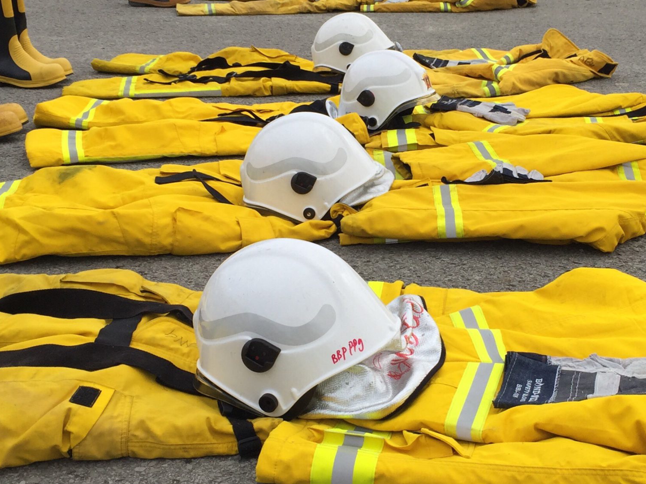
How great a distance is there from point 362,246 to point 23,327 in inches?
54.6

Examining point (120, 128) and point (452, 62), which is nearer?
point (120, 128)

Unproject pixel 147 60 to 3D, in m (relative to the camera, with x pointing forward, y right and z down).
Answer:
(6.76, -1.20, -1.25)

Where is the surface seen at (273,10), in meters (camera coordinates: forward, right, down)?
(9.18, -0.46, -2.19)

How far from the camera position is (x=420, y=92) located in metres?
4.92

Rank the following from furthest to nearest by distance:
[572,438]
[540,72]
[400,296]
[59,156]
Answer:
[540,72], [59,156], [400,296], [572,438]

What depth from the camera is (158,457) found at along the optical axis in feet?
8.28

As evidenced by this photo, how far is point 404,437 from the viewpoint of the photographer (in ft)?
7.76

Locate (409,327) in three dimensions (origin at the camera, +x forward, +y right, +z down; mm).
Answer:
(2759, 252, 247)

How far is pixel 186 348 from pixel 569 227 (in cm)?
158

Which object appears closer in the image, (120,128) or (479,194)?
(479,194)

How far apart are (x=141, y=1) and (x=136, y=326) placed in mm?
7352

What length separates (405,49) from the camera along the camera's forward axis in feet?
24.4

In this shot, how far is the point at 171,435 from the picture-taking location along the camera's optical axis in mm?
2520

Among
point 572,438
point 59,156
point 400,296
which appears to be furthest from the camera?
point 59,156

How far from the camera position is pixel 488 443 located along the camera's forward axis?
7.78 feet

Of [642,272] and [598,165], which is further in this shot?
[598,165]

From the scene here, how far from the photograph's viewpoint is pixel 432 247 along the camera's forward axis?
3.80 m

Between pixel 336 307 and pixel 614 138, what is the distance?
265cm

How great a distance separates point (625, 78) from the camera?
20.9 ft

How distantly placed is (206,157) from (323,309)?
2.60 m

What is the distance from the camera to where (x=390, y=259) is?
146 inches

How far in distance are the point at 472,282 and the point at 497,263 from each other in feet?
0.73
